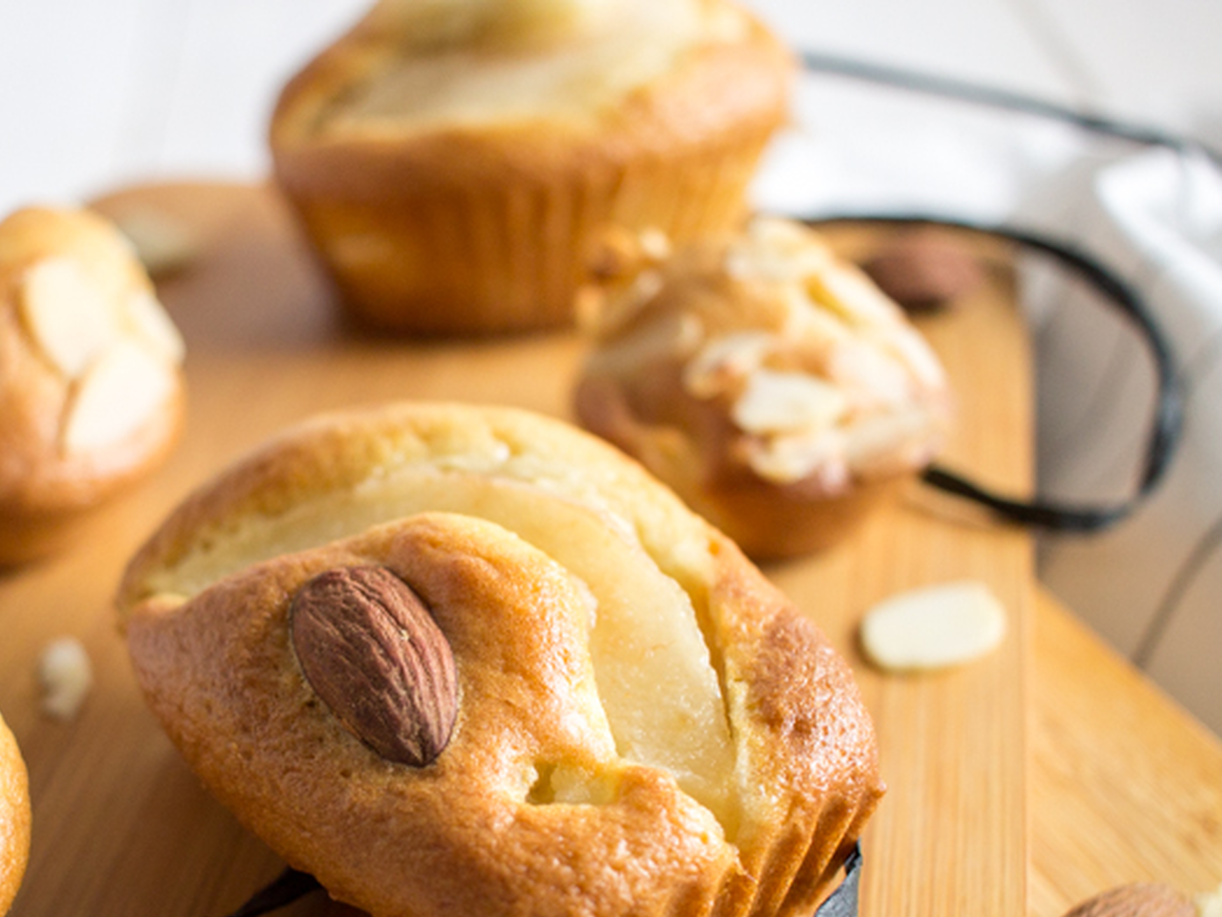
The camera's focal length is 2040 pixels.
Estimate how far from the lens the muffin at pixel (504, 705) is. 18.0 cm.
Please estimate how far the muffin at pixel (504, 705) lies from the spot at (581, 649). 1.1 cm.
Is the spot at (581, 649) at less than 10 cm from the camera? No.
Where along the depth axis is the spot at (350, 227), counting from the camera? 27.8 cm.
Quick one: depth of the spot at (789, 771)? 18.1 cm.
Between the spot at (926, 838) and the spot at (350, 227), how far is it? 12.2 cm.
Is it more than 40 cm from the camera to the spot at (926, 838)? No.
